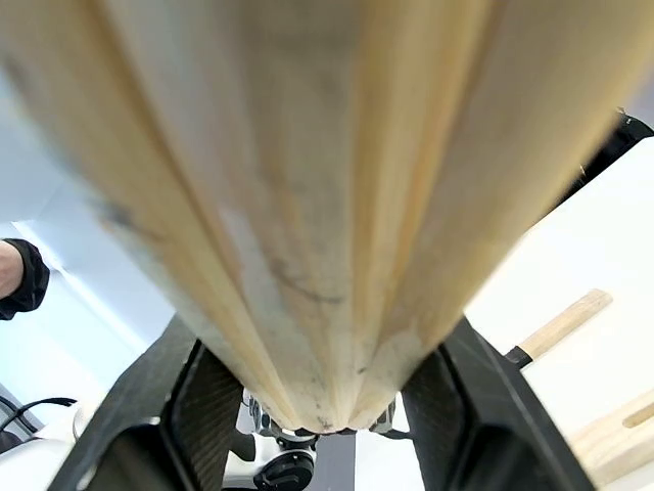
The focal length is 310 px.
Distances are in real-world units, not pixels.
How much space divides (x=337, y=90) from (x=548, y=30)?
2.1 centimetres

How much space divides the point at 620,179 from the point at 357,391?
68.9 centimetres

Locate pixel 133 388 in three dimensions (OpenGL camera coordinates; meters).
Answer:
(-0.034, -0.022, -0.056)

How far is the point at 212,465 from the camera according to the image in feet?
0.219

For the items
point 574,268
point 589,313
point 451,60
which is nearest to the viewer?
point 451,60

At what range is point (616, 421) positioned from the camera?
0.237 metres

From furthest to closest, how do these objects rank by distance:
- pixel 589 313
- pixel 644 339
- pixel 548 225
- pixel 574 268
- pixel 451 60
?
pixel 548 225 → pixel 574 268 → pixel 589 313 → pixel 644 339 → pixel 451 60

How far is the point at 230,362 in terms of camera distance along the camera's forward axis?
6.8 centimetres

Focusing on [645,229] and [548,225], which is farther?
[548,225]

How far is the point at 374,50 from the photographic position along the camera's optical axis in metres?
0.030

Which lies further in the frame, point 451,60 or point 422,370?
point 422,370

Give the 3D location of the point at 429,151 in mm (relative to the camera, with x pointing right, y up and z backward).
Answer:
(12, 13, -36)

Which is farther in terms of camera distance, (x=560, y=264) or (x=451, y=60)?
(x=560, y=264)

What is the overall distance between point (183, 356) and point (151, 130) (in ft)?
0.141

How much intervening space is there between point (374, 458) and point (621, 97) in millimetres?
502

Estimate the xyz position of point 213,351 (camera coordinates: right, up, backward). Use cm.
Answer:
(-2.3, -1.8, -6.5)

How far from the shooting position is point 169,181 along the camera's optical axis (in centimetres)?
3.7

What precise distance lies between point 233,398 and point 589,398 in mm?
356

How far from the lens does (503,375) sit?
0.187ft

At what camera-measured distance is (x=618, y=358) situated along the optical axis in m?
0.296

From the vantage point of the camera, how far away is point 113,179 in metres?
0.037

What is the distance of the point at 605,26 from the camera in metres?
0.030

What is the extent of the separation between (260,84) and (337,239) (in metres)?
0.020
